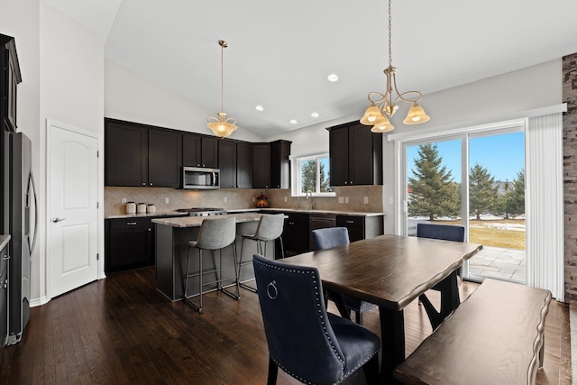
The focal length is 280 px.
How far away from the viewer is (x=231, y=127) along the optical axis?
340cm

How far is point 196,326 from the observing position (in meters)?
2.54

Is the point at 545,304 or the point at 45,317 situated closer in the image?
the point at 545,304

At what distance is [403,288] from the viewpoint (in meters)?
1.37

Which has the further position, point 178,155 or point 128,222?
point 178,155

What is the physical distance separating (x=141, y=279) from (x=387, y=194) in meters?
4.01

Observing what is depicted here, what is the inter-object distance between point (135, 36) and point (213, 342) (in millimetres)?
4370

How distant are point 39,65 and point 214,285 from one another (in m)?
3.19

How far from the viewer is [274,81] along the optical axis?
4660 mm

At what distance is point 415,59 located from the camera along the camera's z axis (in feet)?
11.5

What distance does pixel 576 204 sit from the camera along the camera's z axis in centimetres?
301

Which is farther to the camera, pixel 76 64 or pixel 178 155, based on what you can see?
pixel 178 155

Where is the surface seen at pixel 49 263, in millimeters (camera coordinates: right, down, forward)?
(-2748, 818, 3189)

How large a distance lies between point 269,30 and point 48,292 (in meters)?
4.06

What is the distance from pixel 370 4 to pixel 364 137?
7.05 ft

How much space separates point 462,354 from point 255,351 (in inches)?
57.9

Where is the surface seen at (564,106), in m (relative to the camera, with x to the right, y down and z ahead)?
(2.98, -0.92, 2.99)

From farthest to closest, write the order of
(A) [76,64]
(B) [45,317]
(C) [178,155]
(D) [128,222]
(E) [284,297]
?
(C) [178,155], (D) [128,222], (A) [76,64], (B) [45,317], (E) [284,297]

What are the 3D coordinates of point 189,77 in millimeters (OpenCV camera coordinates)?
(-1780, -2080, 5008)

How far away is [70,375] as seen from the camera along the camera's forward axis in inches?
73.5

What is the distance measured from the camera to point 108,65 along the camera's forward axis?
188 inches

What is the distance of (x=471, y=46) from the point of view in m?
3.13

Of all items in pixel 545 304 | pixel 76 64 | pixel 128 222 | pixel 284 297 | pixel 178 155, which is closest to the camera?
pixel 284 297
